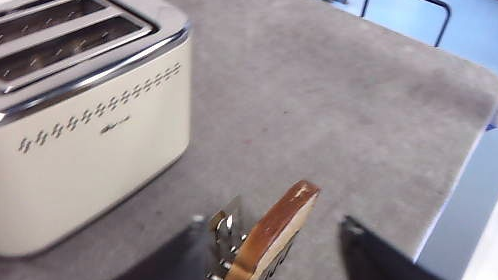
Prompt: If I tell the robot to shift its gripper leftward in the camera frame, will that help it reach the toaster?
Response: yes

Prompt: Which way should the toaster slide to get closer to the centre of the photo, left or right?
Response: right

